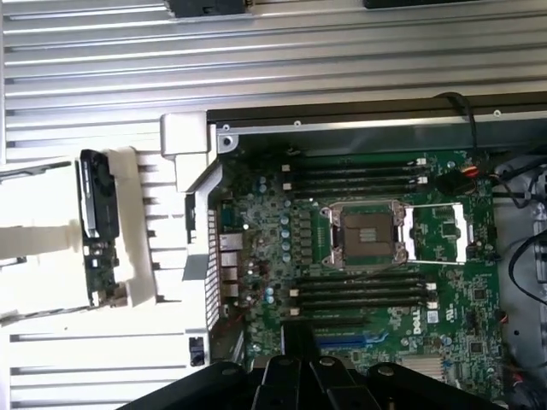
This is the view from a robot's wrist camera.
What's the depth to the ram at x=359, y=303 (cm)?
38 cm
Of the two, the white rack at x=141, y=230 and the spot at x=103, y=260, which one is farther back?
the white rack at x=141, y=230
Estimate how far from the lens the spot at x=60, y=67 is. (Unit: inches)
17 in
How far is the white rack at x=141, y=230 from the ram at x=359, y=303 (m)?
0.27 m
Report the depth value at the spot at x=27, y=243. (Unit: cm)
34 cm
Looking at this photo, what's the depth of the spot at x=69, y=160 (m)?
0.38 m
